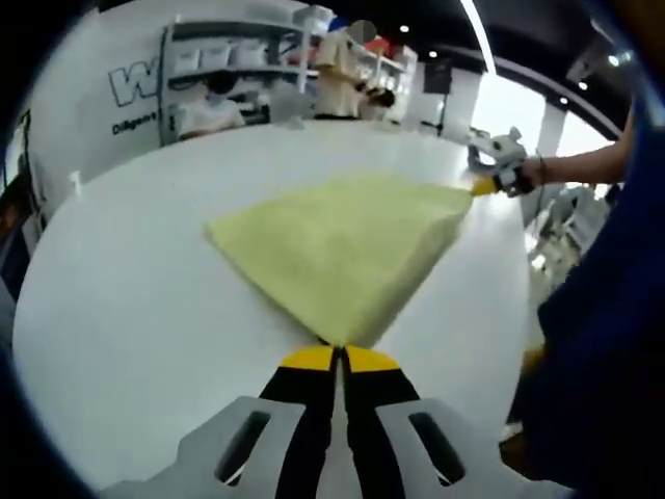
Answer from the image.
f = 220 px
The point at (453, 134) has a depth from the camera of 385cm.
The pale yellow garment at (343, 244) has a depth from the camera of 22cm.
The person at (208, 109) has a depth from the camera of 119cm.
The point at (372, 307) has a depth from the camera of 17cm.
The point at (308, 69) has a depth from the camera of 206cm.
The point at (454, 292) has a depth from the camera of 20cm.
